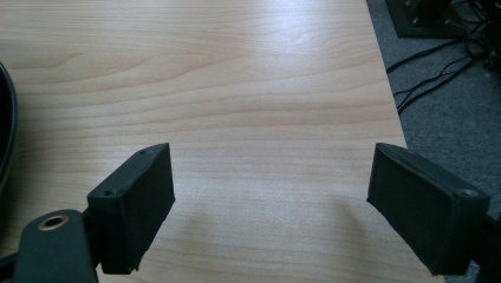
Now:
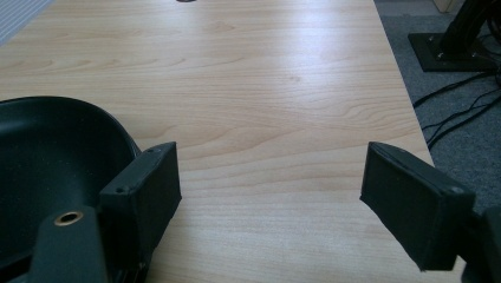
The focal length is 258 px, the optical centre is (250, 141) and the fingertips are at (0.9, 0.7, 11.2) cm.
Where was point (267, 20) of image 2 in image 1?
out of view
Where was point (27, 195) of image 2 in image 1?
out of view
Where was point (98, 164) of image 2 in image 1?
out of view
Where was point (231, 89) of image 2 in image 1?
[159, 12]
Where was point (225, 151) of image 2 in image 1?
[140, 82]
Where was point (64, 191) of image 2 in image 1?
out of view
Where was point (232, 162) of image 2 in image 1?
[147, 94]
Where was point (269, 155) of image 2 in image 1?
[196, 86]
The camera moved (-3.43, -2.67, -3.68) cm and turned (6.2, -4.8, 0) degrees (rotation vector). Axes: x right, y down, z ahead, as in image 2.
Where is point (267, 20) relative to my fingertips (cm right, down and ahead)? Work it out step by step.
Same point in image 1: out of view, so can't triangulate
Depth ≈ 31.4 cm
Right of the camera ≈ 2.2 cm
Down from the camera ≈ -14.8 cm
Offset = (right, down, depth) - fingertips = (2.2, -14.8, 31.4) - (0.9, 0.7, 11.2) = (1.3, -15.5, 20.2) cm
Would the fingertips close on that exact spot? no
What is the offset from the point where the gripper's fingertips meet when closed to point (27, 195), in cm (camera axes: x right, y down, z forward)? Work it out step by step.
Same point in image 1: out of view, so can't triangulate
Depth ≈ 18.2 cm
Right of the camera ≈ -15.9 cm
Down from the camera ≈ 3.9 cm
Offset = (right, down, depth) - fingertips = (-15.9, 3.9, 18.2) - (0.9, 0.7, 11.2) = (-16.8, 3.2, 7.0) cm
Would the fingertips close on that exact spot? no
